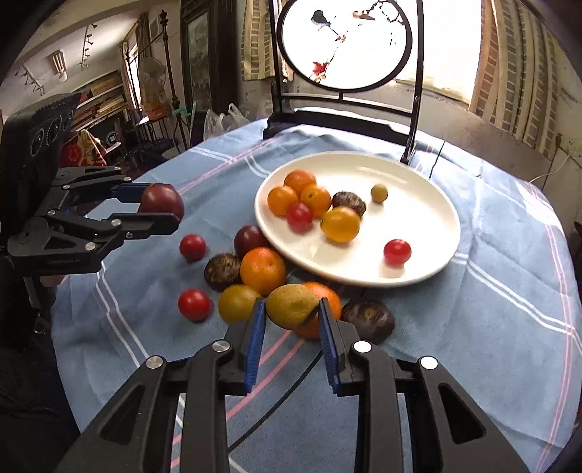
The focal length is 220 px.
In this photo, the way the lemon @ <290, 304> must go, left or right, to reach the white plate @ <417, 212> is right.
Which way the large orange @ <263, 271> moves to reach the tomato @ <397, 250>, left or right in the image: right.
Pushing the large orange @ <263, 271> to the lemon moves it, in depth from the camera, closer
